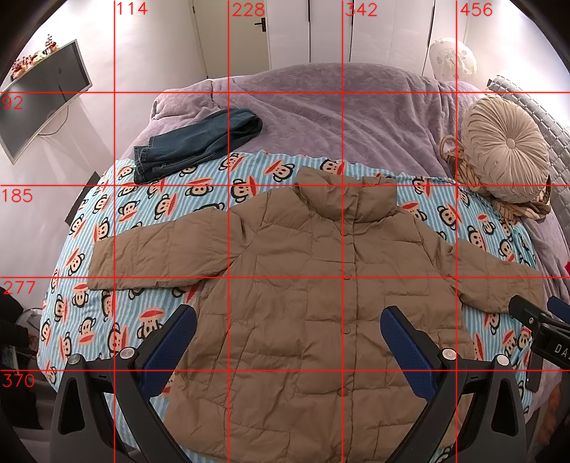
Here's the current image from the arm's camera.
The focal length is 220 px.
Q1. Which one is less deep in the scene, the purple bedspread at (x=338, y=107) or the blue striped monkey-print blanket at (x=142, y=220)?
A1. Going with the blue striped monkey-print blanket.

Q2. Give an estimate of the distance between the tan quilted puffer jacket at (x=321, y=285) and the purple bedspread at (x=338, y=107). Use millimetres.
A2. About 717 millimetres apart.

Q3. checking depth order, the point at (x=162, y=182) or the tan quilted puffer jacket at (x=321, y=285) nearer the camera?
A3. Should be the tan quilted puffer jacket at (x=321, y=285).

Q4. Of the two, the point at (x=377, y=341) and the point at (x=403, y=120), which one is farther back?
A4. The point at (x=403, y=120) lies farther out.

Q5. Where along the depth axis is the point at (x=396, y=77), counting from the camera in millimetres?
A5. The depth is 597 millimetres.

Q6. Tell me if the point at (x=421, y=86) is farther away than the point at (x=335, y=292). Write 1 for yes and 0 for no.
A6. 1

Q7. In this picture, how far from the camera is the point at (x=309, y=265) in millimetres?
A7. Around 407 millimetres.

